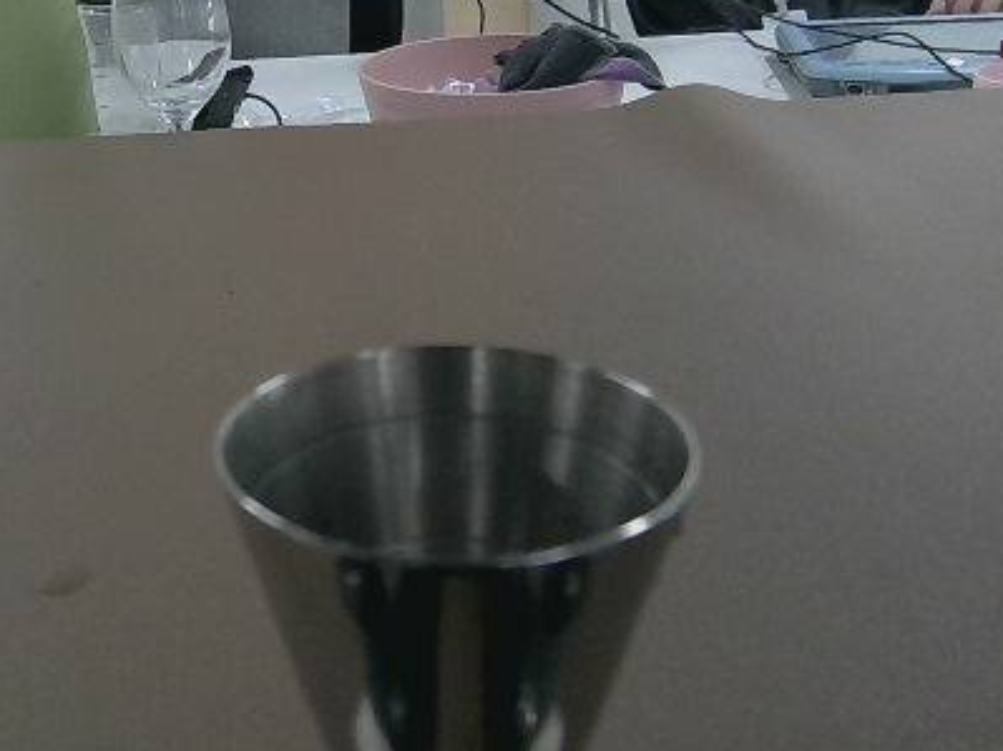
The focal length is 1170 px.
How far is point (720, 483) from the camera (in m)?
0.320
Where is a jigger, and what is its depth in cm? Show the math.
Position in the image: (453, 511)
Edge pixels: (260, 580), (652, 580)
Span in the image = 652 − 260 = 392 px
Real span ≈ 4.4 cm
Depth = focal length × real span / span in the image = 1170 × 4.4 / 392 = 13.1 cm
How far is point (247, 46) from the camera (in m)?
1.414
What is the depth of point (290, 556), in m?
0.128
